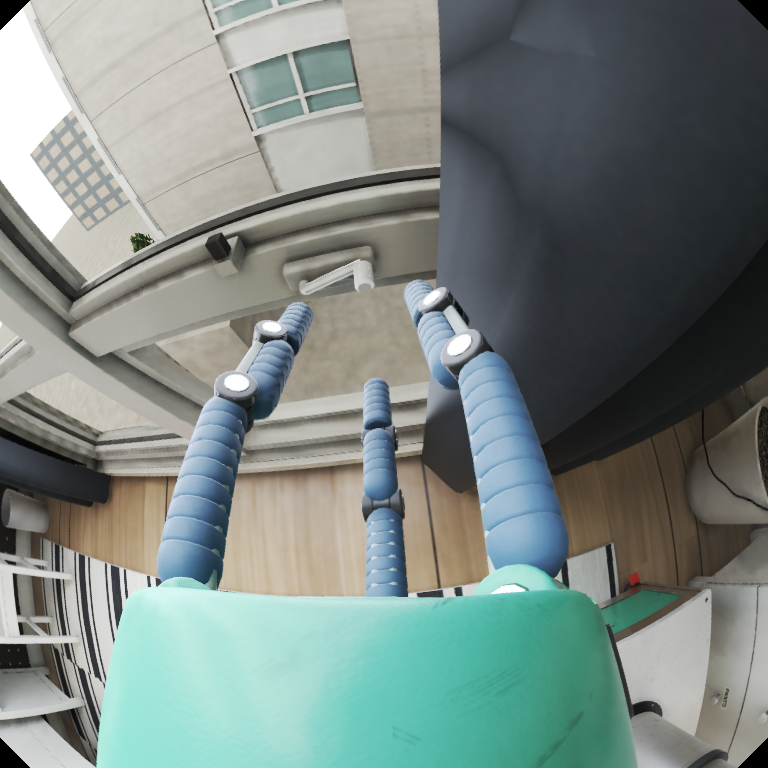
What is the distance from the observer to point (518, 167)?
98mm

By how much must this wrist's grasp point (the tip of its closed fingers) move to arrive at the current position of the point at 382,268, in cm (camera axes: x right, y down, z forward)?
(0.9, -9.9, 14.6)

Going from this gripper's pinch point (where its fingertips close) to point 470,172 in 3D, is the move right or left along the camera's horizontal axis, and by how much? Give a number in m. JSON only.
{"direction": "right", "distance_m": 0.051}

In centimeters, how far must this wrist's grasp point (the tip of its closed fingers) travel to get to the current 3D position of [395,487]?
7.5

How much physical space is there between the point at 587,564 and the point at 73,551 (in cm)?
197.8

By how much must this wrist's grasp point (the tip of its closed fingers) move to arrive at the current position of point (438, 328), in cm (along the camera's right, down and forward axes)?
(3.0, 0.1, -5.8)

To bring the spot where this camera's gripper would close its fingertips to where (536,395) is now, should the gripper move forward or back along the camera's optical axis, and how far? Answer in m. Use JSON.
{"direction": "forward", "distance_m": 0.029}

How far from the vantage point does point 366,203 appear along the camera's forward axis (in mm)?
255

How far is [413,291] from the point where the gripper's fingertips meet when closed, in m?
0.039

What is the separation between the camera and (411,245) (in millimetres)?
287

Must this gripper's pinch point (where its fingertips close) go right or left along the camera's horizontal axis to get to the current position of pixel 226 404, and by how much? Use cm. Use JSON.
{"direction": "left", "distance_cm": 3.7}

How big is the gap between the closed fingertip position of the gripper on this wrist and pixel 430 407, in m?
0.278

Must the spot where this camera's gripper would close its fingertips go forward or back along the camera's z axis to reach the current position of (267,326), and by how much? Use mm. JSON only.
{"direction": "back", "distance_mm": 38}

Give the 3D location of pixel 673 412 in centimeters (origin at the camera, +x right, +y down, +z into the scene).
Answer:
(37.8, 3.7, 28.6)

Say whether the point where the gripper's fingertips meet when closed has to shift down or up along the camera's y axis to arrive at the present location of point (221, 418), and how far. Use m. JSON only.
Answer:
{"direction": "down", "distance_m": 0.031}

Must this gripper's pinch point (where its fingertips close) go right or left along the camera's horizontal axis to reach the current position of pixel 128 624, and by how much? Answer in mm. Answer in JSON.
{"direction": "left", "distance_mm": 23}

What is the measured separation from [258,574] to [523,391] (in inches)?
34.57

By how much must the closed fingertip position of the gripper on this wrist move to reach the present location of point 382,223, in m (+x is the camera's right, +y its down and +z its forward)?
(0.009, -0.126, 0.096)

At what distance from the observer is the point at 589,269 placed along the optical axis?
4.00 inches

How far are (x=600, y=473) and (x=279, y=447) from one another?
0.924m
